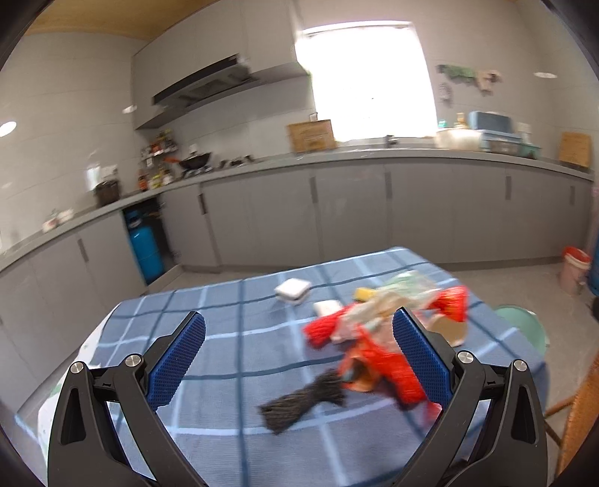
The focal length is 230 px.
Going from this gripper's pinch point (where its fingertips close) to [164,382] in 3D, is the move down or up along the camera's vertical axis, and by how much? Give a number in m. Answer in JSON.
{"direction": "down", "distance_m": 0.018}

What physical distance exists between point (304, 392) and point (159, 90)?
7.985 ft

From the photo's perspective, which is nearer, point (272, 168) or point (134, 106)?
point (272, 168)

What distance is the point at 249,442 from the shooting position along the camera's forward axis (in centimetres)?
20.4

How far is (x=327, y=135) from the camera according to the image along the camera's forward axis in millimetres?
1558

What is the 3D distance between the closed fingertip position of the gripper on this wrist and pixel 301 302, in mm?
357

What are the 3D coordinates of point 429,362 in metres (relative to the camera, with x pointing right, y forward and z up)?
(0.052, 0.071, -0.045)

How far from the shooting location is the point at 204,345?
1.267ft

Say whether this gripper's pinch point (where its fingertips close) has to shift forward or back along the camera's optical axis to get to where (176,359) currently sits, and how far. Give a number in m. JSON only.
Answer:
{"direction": "back", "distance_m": 0.051}

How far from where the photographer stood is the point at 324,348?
354 mm

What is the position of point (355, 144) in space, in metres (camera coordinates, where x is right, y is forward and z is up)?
(0.457, 1.643, 0.787)

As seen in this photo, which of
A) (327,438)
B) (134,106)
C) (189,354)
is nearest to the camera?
(189,354)

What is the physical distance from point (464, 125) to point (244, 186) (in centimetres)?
163.4

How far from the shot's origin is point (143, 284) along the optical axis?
1459 millimetres

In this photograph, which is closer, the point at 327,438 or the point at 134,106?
the point at 327,438

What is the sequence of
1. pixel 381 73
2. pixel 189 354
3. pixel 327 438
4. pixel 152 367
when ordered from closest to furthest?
pixel 152 367
pixel 189 354
pixel 327 438
pixel 381 73

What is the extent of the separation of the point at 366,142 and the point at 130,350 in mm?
1848

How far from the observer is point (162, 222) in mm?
1750

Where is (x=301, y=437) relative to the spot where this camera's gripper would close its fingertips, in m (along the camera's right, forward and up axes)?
(0.006, 0.077, -0.196)

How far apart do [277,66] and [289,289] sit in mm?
1535

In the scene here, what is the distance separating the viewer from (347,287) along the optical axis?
51.2cm

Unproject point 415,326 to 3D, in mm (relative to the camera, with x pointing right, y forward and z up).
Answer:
(53, 89, -36)

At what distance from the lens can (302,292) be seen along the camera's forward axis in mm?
478

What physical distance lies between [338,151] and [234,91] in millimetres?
1110

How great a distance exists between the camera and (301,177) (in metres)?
1.31

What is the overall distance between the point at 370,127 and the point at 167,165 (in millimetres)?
2047

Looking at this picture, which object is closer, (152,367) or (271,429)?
(152,367)
